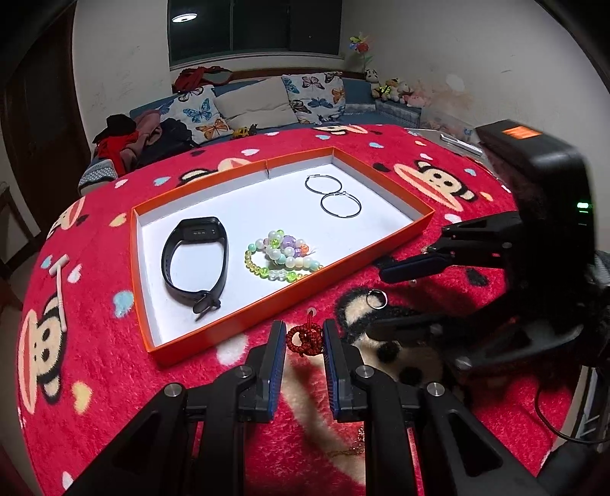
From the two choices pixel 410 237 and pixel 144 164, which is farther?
pixel 144 164

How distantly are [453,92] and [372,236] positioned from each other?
2.408m

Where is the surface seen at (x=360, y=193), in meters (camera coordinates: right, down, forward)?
(0.081, -0.104, 0.328)

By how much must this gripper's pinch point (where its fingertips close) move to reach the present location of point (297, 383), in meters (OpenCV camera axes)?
(-0.005, 0.054, 0.029)

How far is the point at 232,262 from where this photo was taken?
0.232 metres

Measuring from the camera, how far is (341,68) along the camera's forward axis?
2265 millimetres

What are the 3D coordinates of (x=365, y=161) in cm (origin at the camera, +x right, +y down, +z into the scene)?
(11.7, -19.9, 41.4)

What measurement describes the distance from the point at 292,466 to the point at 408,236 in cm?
25.5

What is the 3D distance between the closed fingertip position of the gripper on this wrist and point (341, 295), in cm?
9.0

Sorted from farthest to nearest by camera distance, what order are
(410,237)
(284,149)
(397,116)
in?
(397,116)
(284,149)
(410,237)

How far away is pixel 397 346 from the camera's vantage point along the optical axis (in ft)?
0.589

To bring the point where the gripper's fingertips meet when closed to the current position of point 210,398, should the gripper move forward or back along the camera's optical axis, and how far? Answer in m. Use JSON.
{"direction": "back", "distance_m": 0.071}

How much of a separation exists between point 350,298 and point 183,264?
0.572 feet

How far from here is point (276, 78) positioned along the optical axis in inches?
61.48

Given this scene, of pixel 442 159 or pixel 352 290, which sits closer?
pixel 352 290

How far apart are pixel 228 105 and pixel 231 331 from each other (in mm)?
1965

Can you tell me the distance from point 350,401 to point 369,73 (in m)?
3.177

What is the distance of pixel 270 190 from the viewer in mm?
320

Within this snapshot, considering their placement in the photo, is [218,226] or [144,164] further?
[144,164]

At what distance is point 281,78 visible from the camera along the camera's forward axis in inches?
62.16

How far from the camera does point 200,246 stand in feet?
0.802

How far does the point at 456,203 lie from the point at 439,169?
14.3 cm

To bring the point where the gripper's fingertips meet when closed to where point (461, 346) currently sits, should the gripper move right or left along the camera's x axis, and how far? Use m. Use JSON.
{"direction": "right", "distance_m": 0.079}

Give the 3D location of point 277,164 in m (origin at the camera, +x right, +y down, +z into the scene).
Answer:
(-0.042, -0.154, 0.336)

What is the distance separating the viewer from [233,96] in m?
1.484

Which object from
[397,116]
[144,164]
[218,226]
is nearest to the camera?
[218,226]

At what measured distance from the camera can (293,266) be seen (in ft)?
0.738
